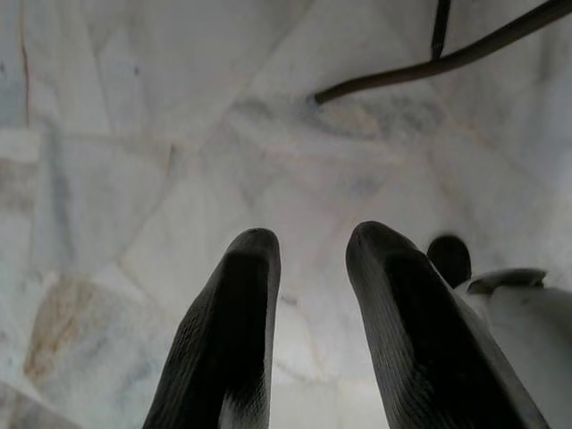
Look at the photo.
How far is the spot at column 264, row 65 from me, looking through this camera? Tell me briefly.
Estimated at 71.6 cm.
How much distance separates the camera from the spot at column 93, row 136? Tell me briefly.
83.7 cm.
How far from the camera would you say the spot at column 111, row 339 is? Answer in a sentence.
I'd estimate 80.6 cm.
Could you tell me how far apart the spot at column 111, row 339 and the spot at column 534, row 158 really are? Tell me briefly.
Straight line: 90.1 cm.
What's the depth of the spot at column 329, row 245 in this frame? Tell me briefly.
Estimated at 67.1 cm.
How much distance separates the camera from the spot at column 534, row 158? Answer in a sentence.
The camera is 59.5 cm from the spot at column 534, row 158.
How far does the spot at column 343, row 361 sit from the spot at column 264, row 65? Tell me briefly.
Estimated: 58.1 cm.
Work out how far the spot at column 343, row 361 is from the camera's viewpoint. Tell me briefly.
About 66.2 cm from the camera.
